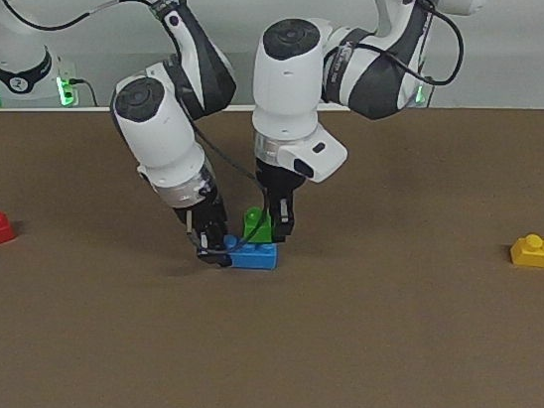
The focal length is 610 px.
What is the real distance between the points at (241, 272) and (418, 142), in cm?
45.9
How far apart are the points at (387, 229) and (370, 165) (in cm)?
15.3
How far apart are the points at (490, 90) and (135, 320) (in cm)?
168.9
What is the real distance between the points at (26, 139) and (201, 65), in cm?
49.5
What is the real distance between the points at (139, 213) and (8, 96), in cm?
48.1
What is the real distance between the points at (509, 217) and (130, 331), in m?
0.699
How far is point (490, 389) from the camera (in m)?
0.905
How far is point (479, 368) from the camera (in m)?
0.923
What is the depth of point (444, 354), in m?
0.940
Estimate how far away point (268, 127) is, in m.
0.793
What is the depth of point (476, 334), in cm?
95.9
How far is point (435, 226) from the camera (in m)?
1.075
